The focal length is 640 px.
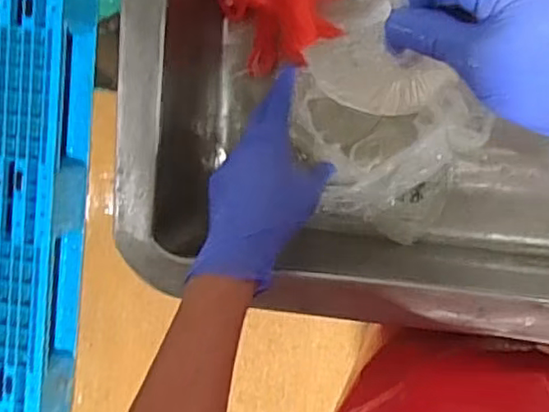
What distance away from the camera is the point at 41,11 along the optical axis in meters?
1.346

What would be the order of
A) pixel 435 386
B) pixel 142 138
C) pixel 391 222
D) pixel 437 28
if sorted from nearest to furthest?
pixel 437 28, pixel 435 386, pixel 142 138, pixel 391 222

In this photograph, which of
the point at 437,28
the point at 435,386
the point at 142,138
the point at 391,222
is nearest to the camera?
the point at 437,28

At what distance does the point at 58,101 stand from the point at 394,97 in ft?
3.779

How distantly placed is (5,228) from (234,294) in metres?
1.124

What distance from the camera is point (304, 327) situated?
4.937ft

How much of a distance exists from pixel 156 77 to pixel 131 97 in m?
0.027

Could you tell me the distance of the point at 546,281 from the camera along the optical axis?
695 millimetres

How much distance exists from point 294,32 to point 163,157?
0.184 m

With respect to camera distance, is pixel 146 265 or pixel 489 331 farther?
pixel 146 265

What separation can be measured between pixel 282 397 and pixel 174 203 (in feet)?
3.418

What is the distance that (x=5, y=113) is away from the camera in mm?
1398

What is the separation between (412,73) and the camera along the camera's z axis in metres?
0.375

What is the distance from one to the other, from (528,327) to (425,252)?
20.8 centimetres

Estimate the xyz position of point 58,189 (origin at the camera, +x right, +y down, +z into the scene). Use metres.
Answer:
(-0.472, -0.038, 1.440)

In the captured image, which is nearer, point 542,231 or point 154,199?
point 154,199

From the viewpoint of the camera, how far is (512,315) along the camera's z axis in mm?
519

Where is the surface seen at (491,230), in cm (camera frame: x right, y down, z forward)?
(24.4, 2.7, 69.9)

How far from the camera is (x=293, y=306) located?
55.9 cm

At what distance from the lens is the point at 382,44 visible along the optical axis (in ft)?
1.184

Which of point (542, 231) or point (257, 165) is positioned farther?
point (542, 231)

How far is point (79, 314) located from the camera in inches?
63.22

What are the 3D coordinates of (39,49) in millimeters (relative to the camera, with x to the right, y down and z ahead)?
(-495, -334, 1370)
